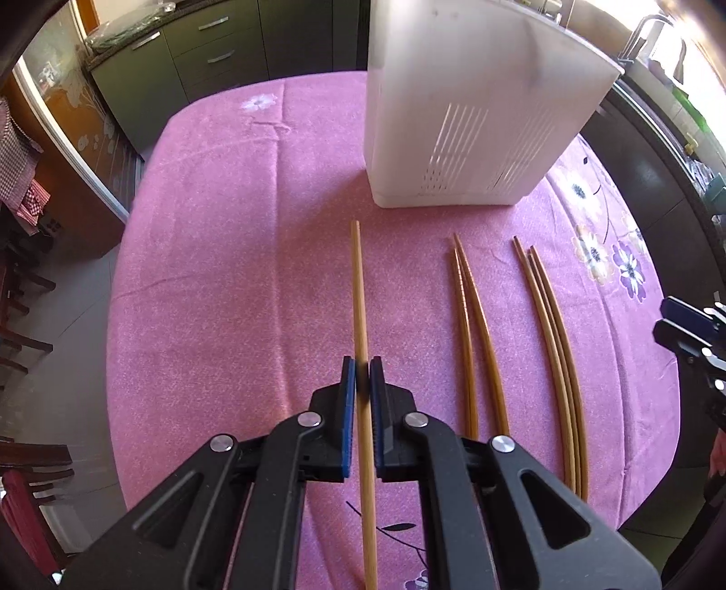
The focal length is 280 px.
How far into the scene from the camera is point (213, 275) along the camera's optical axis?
17.2 cm

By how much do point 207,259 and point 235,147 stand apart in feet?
0.393

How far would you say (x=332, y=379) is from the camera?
15.5cm

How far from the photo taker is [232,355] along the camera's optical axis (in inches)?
6.12

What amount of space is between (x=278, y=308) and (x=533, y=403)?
18.1cm

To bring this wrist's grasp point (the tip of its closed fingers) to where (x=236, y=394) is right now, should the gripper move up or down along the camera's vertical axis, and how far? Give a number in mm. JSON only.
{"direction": "down", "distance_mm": 23}

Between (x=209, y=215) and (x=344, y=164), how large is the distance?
0.115 m

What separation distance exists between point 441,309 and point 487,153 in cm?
10.4

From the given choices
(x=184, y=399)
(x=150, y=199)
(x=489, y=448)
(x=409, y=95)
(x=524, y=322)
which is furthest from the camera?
(x=150, y=199)

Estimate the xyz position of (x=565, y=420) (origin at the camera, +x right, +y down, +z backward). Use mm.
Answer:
(147, 88, -146)

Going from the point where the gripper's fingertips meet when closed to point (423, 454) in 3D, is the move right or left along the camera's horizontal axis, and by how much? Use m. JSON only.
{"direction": "right", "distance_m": 0.018}

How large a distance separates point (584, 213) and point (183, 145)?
0.431 meters

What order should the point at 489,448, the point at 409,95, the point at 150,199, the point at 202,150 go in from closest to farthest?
the point at 489,448 < the point at 409,95 < the point at 150,199 < the point at 202,150

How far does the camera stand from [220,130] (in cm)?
22.6

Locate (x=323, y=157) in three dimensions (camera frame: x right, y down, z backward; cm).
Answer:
(-3.1, -11.7, -21.2)

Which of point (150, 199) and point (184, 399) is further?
point (150, 199)

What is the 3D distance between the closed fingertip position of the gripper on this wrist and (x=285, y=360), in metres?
0.051

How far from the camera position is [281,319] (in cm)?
16.5

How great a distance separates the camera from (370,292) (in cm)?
17.3

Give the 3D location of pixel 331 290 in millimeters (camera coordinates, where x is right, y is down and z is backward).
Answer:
(-18, -4, -173)

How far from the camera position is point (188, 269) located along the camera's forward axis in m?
0.173

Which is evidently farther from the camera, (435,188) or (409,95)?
(435,188)

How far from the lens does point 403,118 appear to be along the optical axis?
11.5 cm

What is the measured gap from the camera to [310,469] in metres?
0.064

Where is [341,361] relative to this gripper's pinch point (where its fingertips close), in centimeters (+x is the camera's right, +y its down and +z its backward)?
(-1.1, 0.3, -2.8)

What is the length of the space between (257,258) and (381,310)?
0.089 metres
